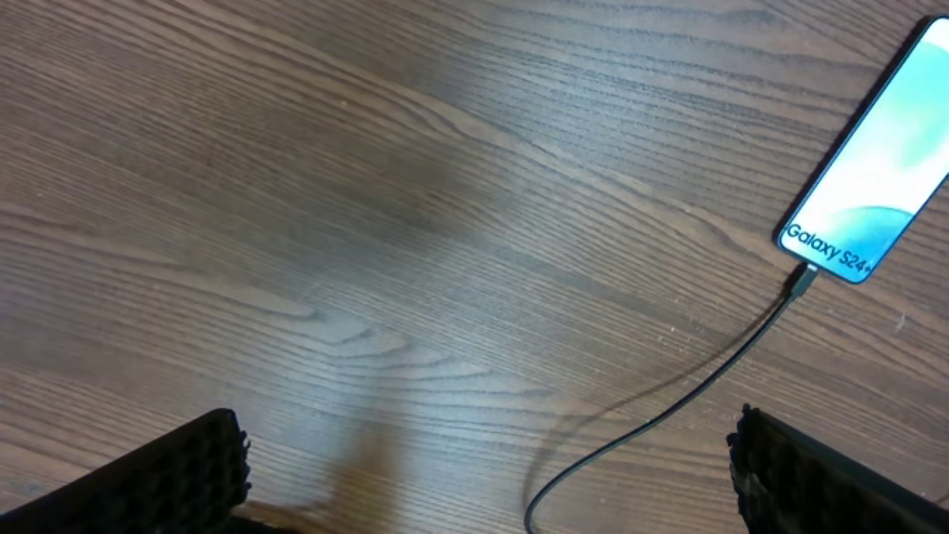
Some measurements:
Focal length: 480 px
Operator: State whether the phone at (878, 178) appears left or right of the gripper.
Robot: right
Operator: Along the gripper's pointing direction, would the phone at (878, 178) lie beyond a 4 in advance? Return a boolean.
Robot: true
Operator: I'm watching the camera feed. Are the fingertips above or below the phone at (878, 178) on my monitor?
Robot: below
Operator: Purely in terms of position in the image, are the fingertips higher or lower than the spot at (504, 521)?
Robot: higher
